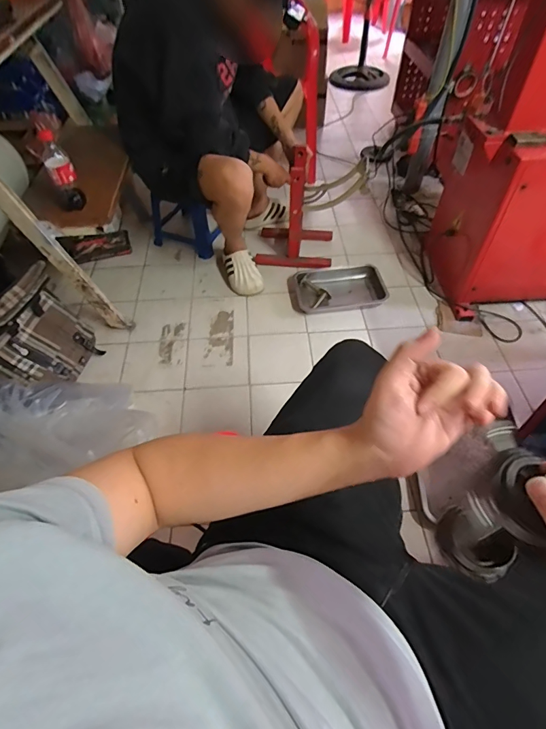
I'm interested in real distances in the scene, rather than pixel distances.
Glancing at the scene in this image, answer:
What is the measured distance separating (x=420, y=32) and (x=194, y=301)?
1.603 metres

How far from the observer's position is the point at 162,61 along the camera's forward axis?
0.996 m

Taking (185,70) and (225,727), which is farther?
(185,70)

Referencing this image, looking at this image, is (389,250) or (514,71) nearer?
(514,71)

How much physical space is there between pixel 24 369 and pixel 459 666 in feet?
3.547

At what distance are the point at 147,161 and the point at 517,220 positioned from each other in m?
1.256

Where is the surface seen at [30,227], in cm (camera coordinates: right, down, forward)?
(-60.5, -34.4, 100.1)

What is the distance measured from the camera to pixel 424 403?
0.992 ft

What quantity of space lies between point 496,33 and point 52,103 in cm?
180.0

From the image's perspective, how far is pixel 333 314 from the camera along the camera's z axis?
1370 mm

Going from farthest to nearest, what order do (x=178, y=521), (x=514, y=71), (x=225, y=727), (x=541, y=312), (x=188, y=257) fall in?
1. (x=188, y=257)
2. (x=541, y=312)
3. (x=514, y=71)
4. (x=178, y=521)
5. (x=225, y=727)

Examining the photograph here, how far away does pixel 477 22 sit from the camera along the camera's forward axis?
1.356 metres

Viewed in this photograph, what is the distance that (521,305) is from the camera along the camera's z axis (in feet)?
4.440

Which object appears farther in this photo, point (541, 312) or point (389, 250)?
point (389, 250)

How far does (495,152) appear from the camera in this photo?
3.421ft

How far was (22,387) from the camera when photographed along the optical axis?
99.4 centimetres

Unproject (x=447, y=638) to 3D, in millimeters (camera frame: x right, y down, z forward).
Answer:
(168, 264, 404)

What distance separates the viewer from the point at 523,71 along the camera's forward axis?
0.929 m

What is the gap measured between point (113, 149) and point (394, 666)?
1.307 meters

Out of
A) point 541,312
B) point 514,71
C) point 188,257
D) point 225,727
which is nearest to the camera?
point 225,727

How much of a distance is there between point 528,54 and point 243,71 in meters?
0.763

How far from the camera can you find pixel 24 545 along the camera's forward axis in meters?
0.218

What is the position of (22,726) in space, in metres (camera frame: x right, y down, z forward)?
(-0.098, 0.141, 0.161)
